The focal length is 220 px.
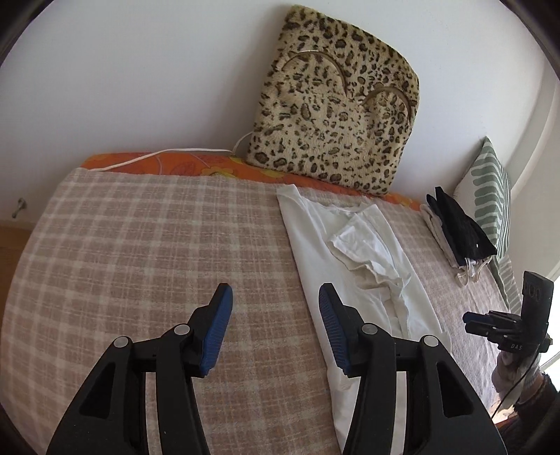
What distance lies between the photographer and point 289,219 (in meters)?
0.296

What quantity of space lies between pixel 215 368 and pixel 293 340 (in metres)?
0.080

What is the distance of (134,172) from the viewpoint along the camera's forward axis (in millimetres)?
294

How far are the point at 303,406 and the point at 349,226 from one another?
0.255 meters

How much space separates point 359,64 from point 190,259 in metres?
0.450

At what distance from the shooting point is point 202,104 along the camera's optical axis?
1.138 ft

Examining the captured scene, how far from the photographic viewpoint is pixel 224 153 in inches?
15.83

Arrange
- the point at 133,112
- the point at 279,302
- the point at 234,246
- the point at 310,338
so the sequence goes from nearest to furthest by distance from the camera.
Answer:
the point at 310,338, the point at 279,302, the point at 234,246, the point at 133,112

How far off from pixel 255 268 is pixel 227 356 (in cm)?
10.3

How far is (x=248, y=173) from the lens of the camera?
37.8cm

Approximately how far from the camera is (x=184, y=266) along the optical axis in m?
0.213

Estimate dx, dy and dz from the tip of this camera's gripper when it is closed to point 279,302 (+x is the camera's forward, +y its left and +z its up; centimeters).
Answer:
(8.7, -0.5, -4.0)

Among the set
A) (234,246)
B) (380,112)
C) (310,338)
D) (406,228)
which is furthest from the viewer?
(406,228)

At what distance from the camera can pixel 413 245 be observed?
0.381m

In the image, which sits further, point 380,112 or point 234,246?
point 380,112

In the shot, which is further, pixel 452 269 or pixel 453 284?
pixel 452 269

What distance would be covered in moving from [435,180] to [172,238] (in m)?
0.866

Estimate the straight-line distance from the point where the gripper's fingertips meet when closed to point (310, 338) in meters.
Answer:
0.106

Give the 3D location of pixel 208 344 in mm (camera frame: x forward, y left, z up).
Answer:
(69, 25, -42)

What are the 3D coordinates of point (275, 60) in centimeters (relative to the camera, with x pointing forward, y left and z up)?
(28.9, -0.1, 30.2)

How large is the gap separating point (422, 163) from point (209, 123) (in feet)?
2.151

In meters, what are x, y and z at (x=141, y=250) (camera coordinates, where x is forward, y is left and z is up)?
(0.208, 0.150, -0.021)

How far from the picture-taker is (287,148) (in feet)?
1.254

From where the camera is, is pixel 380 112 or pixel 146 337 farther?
pixel 380 112

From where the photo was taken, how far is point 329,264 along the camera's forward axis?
0.260 m

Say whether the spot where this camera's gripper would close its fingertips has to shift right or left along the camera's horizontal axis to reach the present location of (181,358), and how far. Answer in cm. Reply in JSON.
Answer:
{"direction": "left", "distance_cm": 3.2}

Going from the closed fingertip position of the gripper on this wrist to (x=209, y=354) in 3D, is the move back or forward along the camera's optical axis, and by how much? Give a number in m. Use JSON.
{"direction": "back", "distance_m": 0.063}
